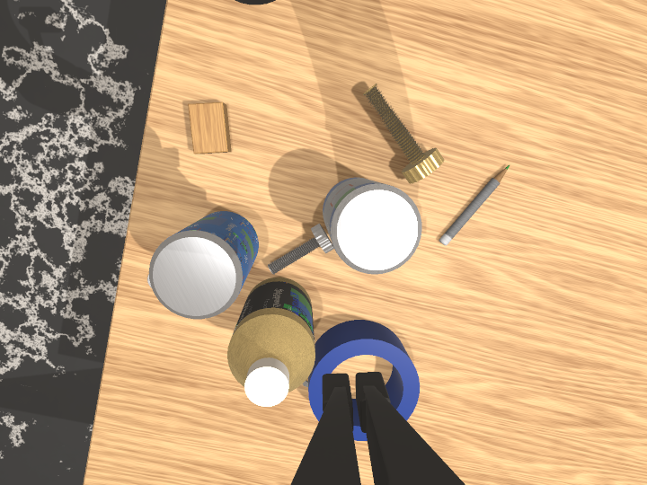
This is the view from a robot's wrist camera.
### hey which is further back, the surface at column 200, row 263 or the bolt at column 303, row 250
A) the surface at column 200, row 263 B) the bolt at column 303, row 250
B) the bolt at column 303, row 250

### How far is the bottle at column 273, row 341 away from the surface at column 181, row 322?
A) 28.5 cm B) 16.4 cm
B) 16.4 cm

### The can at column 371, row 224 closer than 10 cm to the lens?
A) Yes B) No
B) No

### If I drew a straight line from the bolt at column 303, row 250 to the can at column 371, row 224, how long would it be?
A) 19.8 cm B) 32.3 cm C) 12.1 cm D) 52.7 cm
C) 12.1 cm

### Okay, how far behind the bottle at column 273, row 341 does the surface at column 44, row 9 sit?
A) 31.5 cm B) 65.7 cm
B) 65.7 cm

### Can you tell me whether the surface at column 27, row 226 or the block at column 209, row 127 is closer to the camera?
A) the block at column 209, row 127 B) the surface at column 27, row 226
A) the block at column 209, row 127

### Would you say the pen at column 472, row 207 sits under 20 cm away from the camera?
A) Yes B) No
B) No

